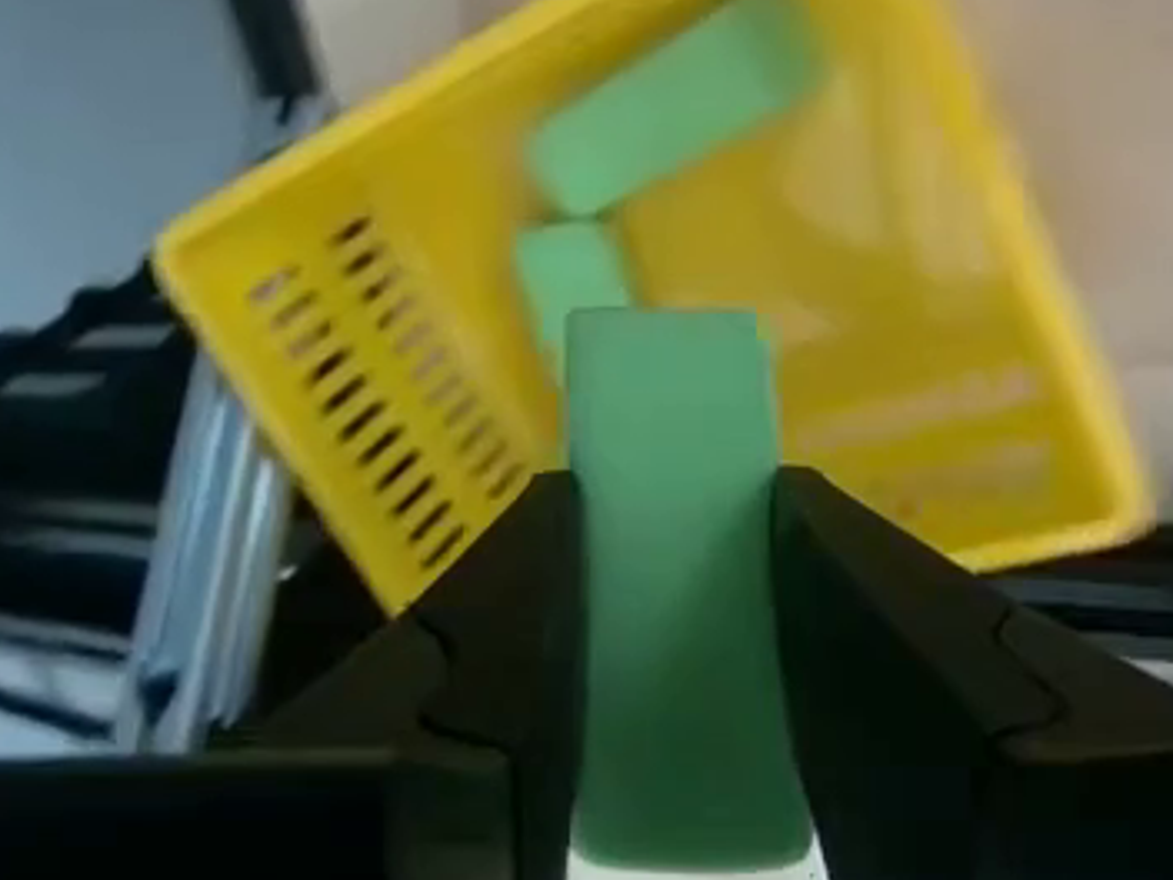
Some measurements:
Going by the photo, to move the yellow bin @ x=844, y=225 to where the light-green eraser block @ x=571, y=268 is, would you go right or left?
left
Would you say the green eraser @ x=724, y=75 is narrower than 3.7cm? Return a boolean.
True
So if the light-green eraser block @ x=571, y=268 were to go to where the green eraser @ x=724, y=75 is, what's that move in the camera's left/right, up/down and forward/back? Use centimeters. No need to be exact.
right: 3; up: 3; back: 3
To land on the yellow bin @ x=844, y=225, should the green eraser move up or down on screen?
down
